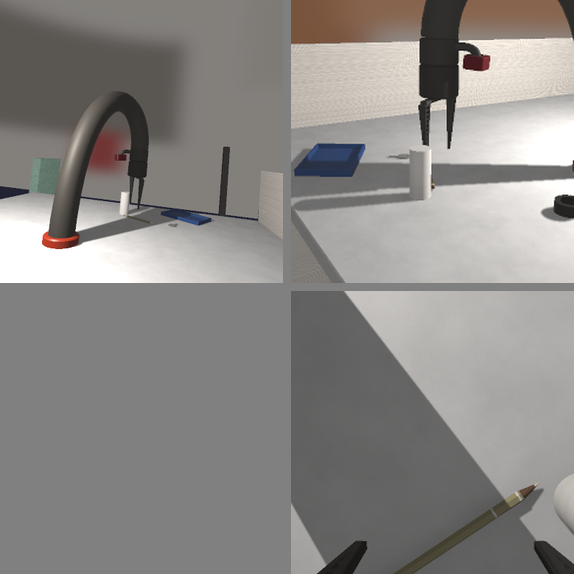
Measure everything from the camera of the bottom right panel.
Prompt: If you stretched a string from the surface at [386, 522] straight to the pencil at [445, 545], how long would it be? No need to be exact.
Response: Around 42 millimetres

Prompt: Estimate the distance between the camera and the pencil at [445, 545]. No need to be exact.
Response: Around 211 millimetres

Prompt: What depth would a depth sensor at the camera report for the surface at [433, 445]? No need to be exact.
Response: Around 214 millimetres

Prompt: Could you estimate how far the surface at [321, 351] is from the camera? No need to be exact.
Response: Around 214 millimetres

Prompt: Tell me the distance between the surface at [321, 351] and the surface at [447, 297]. No need to be exact.
Response: Around 87 millimetres

Prompt: Need depth of the surface at [386, 522] from the camera. No need to be exact.
Response: Around 219 millimetres

Prompt: Say the depth of the surface at [364, 363]. No need to be exact.
Response: Around 213 millimetres

